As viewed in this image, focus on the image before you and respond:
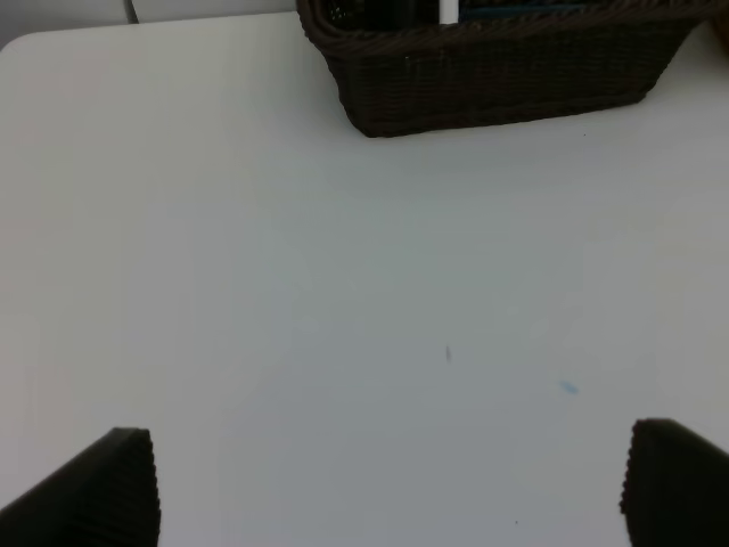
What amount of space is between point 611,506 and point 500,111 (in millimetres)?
285

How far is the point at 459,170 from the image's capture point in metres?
0.505

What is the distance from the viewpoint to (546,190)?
49.1 cm

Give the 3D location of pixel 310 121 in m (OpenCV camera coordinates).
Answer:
(-0.042, -0.116, 0.539)

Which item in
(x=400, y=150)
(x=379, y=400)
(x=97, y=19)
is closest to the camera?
(x=379, y=400)

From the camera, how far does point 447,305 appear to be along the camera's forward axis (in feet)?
1.443

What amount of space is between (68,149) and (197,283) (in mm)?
169

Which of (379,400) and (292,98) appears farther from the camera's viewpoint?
(292,98)

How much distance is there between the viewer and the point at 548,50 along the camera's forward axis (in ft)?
1.541

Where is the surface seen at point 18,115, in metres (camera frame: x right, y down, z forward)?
(-0.273, -0.123, 0.554)

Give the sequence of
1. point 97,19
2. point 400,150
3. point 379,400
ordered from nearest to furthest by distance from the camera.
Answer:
point 379,400 → point 400,150 → point 97,19

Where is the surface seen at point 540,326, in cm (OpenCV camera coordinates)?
(10.9, 3.4, 43.0)

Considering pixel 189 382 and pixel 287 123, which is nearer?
pixel 189 382

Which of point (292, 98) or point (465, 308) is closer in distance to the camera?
point (465, 308)

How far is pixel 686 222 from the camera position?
1.545 ft

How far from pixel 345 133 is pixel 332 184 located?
5.2 cm

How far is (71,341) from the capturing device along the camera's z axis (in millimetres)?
435

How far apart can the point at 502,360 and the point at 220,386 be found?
0.170 meters

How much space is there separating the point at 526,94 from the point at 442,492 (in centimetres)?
29.0

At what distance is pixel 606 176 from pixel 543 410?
0.191 metres

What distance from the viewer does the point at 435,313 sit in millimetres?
437

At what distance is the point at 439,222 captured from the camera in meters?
0.478

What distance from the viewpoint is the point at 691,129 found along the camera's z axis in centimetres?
52.0
